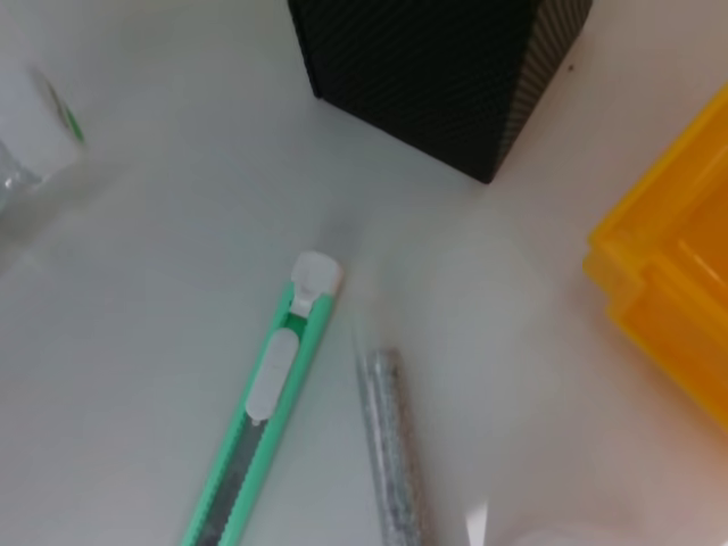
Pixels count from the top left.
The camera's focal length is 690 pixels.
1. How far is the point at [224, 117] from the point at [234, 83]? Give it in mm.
14 mm
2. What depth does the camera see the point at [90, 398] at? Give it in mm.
222 mm
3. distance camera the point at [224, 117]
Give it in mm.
249 mm
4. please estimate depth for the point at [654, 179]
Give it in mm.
146 mm
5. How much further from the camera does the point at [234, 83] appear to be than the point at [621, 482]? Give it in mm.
46 mm
